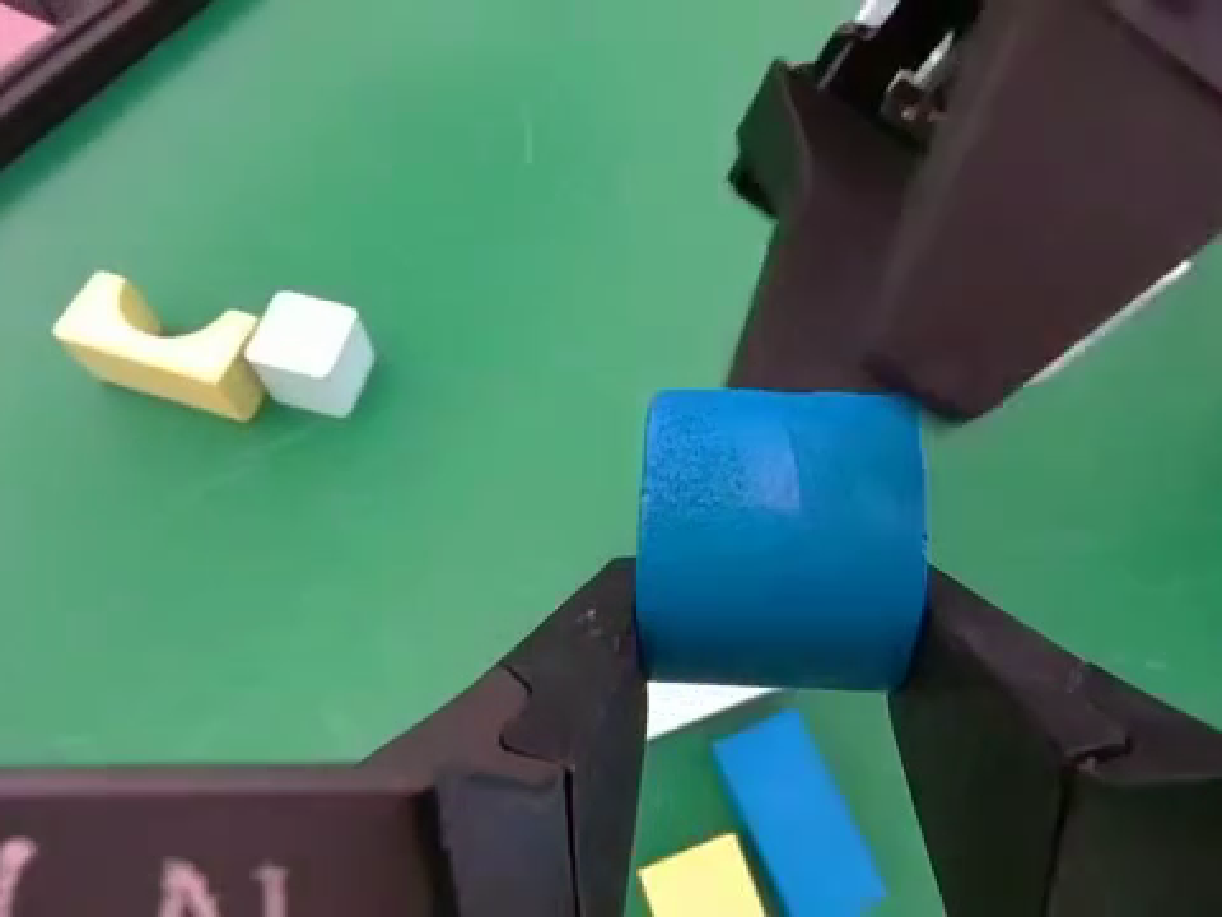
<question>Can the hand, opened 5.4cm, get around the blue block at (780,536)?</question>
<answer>Yes.</answer>
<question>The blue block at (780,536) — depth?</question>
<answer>About 8.5cm.</answer>
